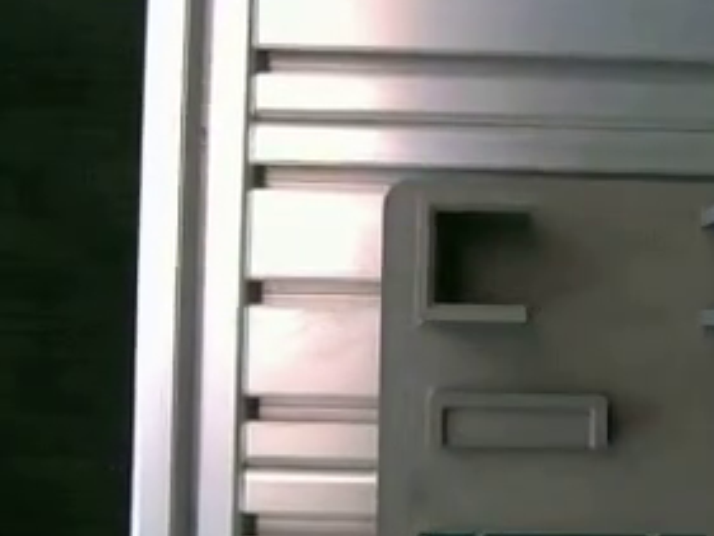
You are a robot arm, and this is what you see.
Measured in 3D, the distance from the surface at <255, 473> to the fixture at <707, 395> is 15.6 centimetres.
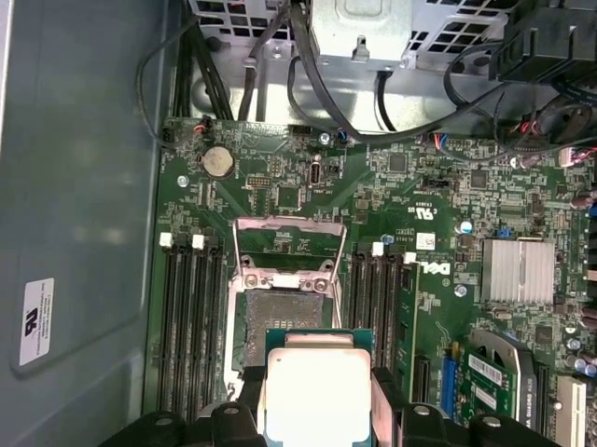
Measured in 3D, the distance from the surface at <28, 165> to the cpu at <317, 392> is 13.4 centimetres.
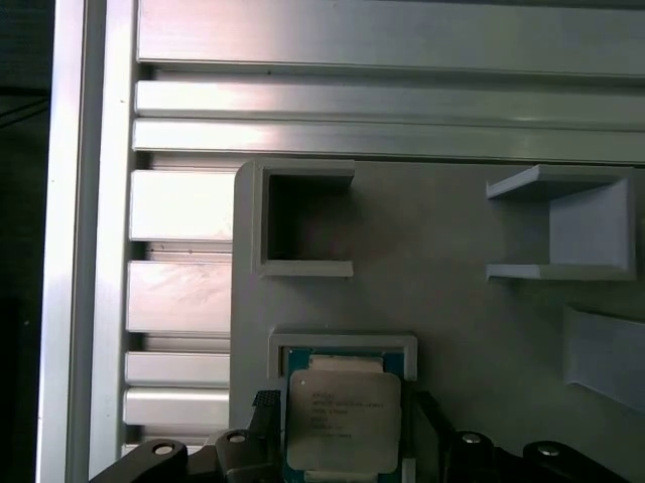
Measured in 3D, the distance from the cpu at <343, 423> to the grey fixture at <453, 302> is 6.7 centimetres.
